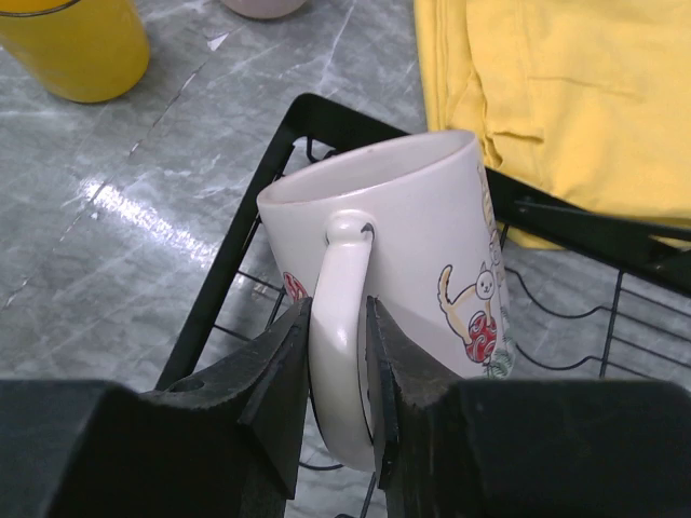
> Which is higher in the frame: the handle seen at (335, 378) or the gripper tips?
The gripper tips.
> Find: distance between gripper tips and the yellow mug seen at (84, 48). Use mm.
240mm.
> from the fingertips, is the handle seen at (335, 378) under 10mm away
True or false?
False.
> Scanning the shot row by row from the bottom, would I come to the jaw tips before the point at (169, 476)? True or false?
False.
